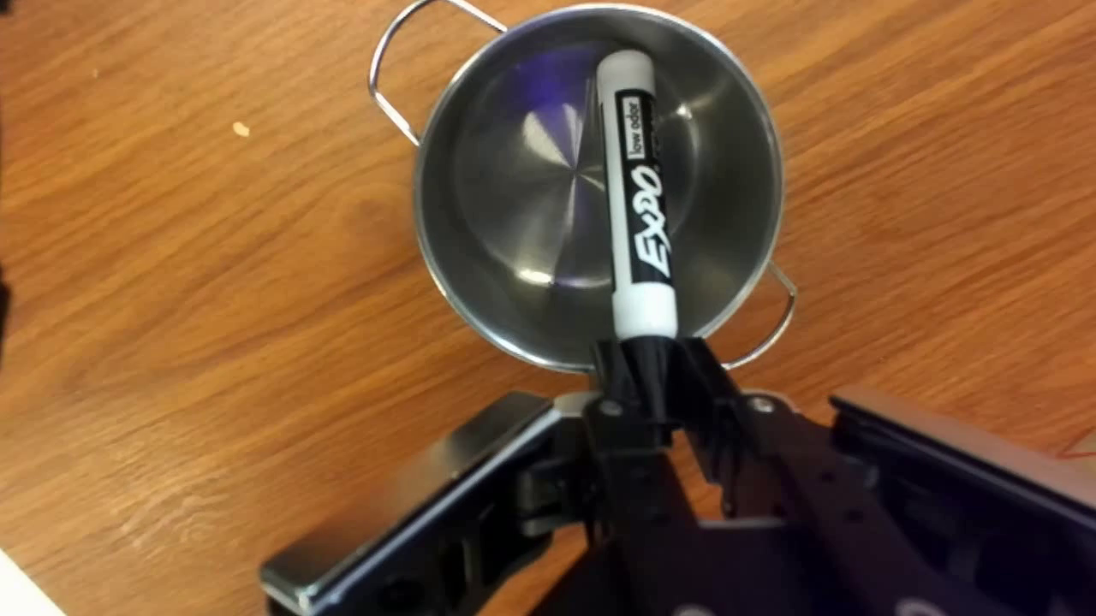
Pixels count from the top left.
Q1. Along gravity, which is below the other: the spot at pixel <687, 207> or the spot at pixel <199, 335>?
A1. The spot at pixel <199, 335>

